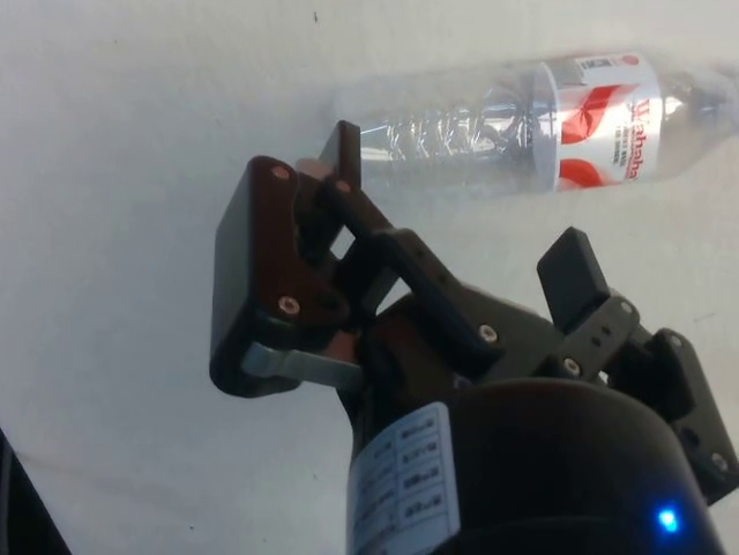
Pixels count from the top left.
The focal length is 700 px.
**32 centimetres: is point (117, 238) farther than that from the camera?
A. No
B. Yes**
B

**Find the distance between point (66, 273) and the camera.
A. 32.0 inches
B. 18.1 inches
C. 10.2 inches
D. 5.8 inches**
B

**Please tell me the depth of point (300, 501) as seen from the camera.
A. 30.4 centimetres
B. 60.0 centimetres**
B

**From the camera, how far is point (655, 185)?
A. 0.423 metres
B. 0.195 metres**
A

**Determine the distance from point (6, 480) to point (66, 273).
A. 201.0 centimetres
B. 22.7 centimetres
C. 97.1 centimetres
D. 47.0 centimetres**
B

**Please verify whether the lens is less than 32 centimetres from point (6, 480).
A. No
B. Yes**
A

